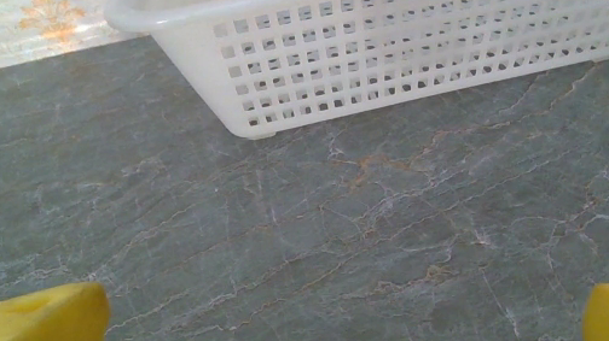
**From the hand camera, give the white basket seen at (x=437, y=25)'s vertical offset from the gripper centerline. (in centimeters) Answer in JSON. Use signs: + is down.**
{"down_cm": -1.2}

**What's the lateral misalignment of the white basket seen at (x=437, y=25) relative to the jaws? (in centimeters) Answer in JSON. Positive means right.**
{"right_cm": 4.9}

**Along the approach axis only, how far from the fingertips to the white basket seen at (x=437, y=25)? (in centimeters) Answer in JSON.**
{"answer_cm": 18.4}

